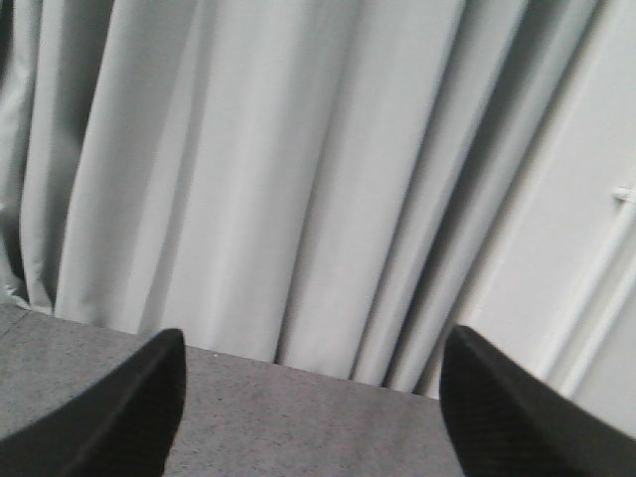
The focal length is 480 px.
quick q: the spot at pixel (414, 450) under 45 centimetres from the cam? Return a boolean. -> False
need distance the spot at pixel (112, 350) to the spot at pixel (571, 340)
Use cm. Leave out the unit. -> 59.3
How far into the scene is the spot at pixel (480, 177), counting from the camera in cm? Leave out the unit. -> 60.2
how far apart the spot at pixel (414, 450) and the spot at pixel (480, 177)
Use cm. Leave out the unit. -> 34.1
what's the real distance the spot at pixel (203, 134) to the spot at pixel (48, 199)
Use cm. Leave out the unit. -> 19.1
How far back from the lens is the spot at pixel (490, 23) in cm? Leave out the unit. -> 53.3
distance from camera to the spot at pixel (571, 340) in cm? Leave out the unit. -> 64.9
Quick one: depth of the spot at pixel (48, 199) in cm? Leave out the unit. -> 56.7
